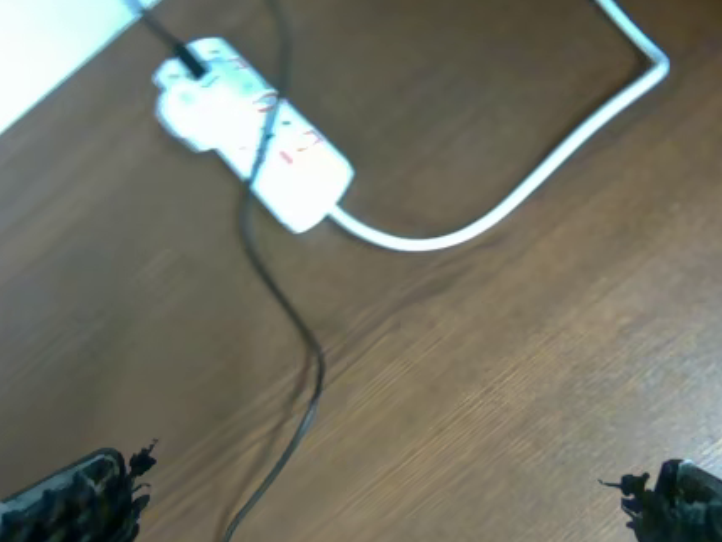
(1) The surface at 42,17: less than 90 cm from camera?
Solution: yes
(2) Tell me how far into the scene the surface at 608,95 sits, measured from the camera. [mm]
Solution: 396 mm
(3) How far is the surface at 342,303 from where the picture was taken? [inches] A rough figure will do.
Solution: 16 in
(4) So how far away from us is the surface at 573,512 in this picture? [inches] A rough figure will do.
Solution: 13 in
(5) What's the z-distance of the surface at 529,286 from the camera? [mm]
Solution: 369 mm
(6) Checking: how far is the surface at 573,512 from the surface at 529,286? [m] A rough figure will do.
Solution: 0.14 m
